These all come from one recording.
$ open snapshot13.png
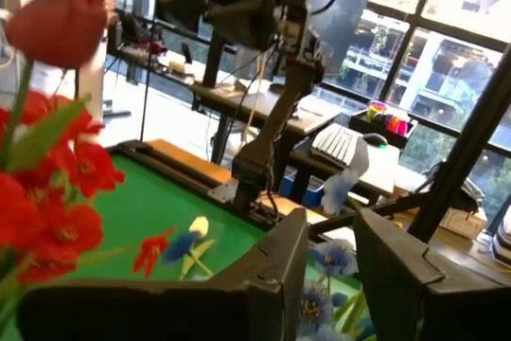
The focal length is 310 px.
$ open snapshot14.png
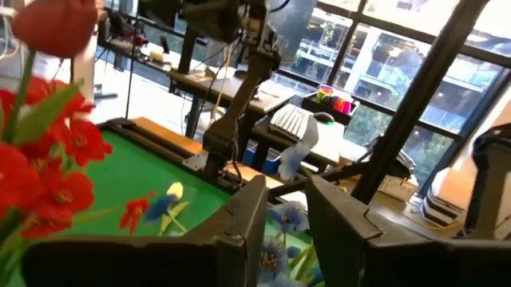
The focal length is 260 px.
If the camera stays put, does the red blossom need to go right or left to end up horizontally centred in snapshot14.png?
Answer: right
